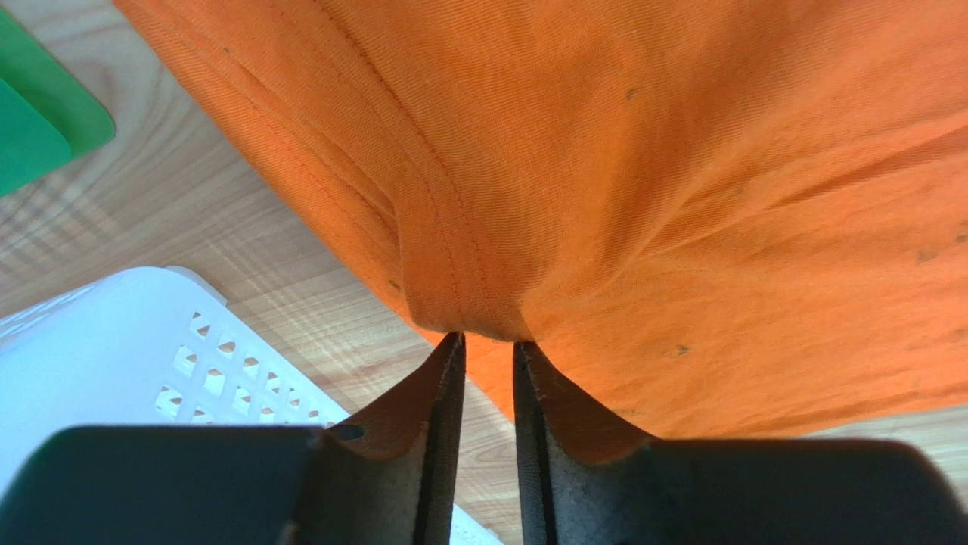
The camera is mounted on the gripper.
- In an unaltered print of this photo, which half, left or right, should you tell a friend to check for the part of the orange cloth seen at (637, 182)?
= right
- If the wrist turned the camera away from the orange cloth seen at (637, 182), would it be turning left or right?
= left
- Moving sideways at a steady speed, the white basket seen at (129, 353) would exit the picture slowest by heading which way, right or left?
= right
